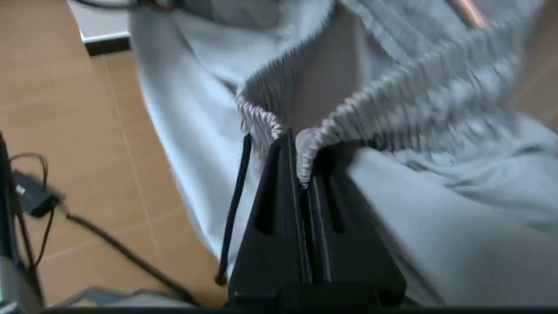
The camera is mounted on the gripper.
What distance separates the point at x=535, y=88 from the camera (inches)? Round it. About 22in.
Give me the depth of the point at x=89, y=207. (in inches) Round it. About 43in.
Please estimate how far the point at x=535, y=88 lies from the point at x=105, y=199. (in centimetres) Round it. About 134cm.
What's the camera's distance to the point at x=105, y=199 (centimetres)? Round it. About 110cm.
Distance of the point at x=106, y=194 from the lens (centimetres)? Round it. About 111cm.
